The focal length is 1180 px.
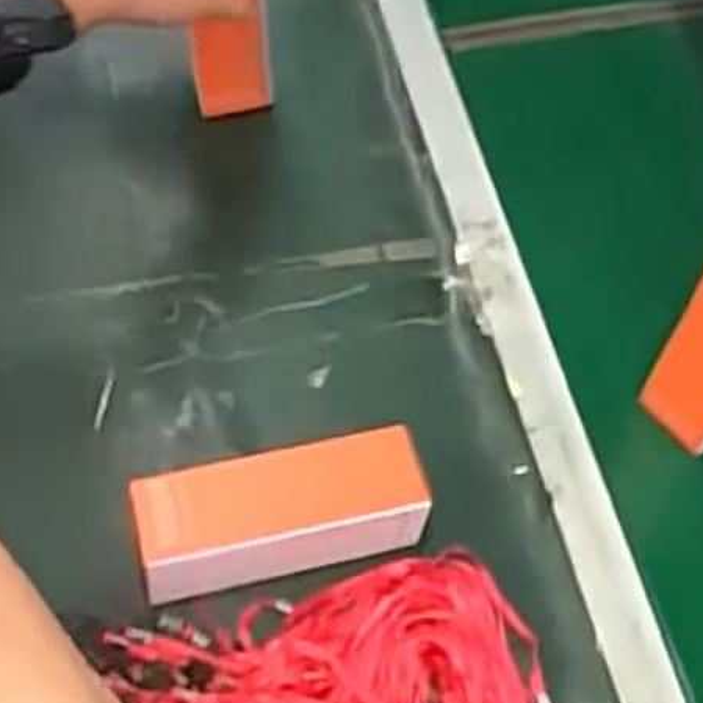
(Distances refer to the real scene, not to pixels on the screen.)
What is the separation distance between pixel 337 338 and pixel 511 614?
23.5cm

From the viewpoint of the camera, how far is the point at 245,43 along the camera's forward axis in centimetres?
86.8

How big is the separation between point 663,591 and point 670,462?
4.04 inches

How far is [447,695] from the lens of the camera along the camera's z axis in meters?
0.71

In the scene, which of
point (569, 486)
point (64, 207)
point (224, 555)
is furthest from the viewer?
point (64, 207)

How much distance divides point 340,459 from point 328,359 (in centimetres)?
12.9

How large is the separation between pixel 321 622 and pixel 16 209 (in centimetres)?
39.6

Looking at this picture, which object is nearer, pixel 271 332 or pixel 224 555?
pixel 224 555

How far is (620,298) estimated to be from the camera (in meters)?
1.02

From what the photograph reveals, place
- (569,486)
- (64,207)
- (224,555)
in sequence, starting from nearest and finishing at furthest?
(224,555), (569,486), (64,207)

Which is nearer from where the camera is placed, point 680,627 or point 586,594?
point 586,594

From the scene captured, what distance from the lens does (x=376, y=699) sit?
28.08 inches

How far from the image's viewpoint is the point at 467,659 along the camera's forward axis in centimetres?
71.8

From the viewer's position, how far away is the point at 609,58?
1.04m

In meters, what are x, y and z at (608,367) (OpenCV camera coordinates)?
(0.217, 0.013, 1.014)

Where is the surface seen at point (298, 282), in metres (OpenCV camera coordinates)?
(-0.041, -0.053, 0.898)

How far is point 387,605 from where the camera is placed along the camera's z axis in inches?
29.49

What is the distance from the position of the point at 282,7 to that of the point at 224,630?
24.44 inches

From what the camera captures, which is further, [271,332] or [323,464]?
[271,332]

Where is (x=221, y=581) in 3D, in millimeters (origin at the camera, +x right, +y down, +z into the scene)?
(-82, 144, 742)

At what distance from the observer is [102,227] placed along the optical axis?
36.20 inches

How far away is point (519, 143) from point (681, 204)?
14.8 cm

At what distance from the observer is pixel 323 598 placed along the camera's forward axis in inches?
29.92
